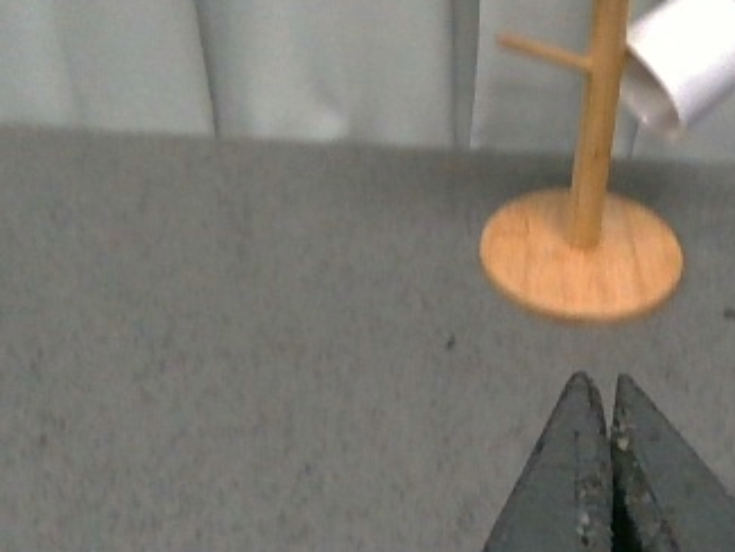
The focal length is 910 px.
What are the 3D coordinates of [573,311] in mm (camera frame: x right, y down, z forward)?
(121, 21, 521)

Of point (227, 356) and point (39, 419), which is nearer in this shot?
point (39, 419)

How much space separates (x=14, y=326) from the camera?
54.5cm

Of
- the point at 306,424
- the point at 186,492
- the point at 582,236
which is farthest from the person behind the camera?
the point at 582,236

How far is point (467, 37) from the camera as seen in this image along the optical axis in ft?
2.122

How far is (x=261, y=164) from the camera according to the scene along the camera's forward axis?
682 mm

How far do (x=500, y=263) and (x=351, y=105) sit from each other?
199mm

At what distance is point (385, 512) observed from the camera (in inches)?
16.79

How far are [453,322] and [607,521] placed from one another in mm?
453

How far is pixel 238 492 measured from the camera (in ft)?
1.449

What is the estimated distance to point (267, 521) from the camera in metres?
0.428

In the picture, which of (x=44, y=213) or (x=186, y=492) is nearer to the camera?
(x=186, y=492)

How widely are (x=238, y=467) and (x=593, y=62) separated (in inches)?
11.03

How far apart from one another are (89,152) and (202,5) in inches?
5.41

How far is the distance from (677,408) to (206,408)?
0.247 meters

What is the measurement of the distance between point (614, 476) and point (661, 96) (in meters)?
0.481

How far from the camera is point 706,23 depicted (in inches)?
18.65

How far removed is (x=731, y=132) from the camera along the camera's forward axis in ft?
2.145

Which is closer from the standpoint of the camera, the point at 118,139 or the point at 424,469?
the point at 424,469

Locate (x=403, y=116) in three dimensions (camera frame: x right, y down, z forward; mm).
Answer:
(28, -121, 684)

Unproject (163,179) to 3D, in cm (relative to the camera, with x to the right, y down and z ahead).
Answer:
(-14.2, -6.9, 66.8)

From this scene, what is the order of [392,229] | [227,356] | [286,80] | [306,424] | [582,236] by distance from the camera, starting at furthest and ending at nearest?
[286,80]
[392,229]
[582,236]
[227,356]
[306,424]

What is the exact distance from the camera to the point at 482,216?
61.9 centimetres
